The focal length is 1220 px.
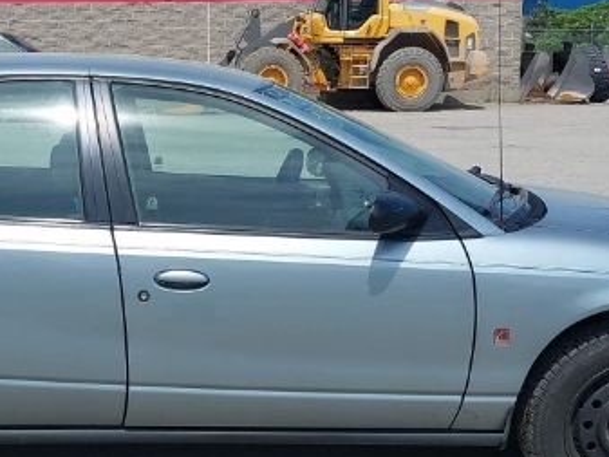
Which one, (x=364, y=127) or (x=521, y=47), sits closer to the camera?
(x=364, y=127)

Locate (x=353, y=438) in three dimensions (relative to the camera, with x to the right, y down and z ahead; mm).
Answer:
(169, 735, 4275)

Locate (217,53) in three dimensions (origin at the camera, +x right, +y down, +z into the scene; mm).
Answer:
(-2163, -4318, 30319)

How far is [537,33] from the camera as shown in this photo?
51.5 metres

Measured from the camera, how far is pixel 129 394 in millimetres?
4131

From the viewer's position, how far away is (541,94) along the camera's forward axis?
30821 mm

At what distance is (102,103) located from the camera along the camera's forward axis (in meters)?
4.29

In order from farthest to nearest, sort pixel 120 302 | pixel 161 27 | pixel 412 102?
pixel 161 27 > pixel 412 102 > pixel 120 302

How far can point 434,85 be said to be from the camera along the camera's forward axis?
83.3ft

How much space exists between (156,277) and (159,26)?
26736mm

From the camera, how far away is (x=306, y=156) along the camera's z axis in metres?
4.40

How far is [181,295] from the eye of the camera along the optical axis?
4.07m

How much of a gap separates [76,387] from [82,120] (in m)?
0.94

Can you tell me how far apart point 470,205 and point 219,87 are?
98cm

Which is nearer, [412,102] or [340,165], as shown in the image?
[340,165]

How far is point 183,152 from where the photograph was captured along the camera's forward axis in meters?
4.44

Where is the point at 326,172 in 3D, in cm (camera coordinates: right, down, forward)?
(7, -20, 435)

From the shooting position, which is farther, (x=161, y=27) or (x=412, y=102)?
(x=161, y=27)

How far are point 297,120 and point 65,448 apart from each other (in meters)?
1.68

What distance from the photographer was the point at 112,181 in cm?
418

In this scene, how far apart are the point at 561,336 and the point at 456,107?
2397cm

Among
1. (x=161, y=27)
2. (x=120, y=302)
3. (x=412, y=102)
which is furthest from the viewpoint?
(x=161, y=27)

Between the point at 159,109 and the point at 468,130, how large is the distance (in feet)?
57.4
